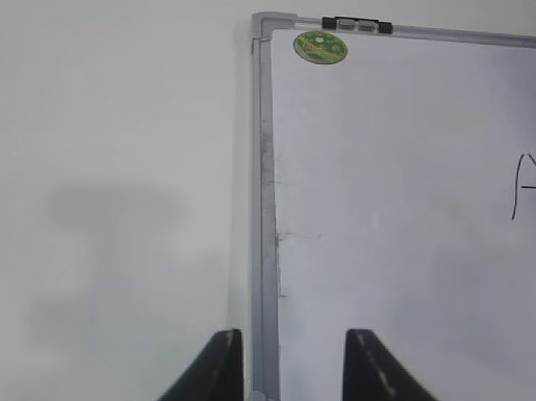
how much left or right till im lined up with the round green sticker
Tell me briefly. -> 2.8 cm right or so.
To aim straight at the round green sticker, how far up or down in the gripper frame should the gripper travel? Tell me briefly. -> Nudge it 6.2 cm up.
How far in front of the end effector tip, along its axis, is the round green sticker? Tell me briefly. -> 40.7 cm forward.
